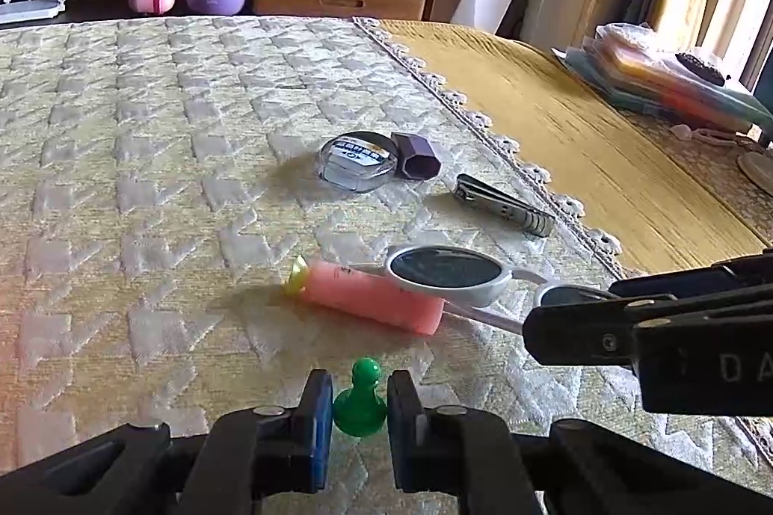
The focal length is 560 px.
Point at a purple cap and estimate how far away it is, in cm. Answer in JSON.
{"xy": [416, 155], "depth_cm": 29.5}
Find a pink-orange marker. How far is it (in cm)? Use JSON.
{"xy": [320, 282], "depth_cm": 21.1}
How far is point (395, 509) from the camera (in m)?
0.157
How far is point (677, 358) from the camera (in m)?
0.094
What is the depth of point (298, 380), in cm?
19.0
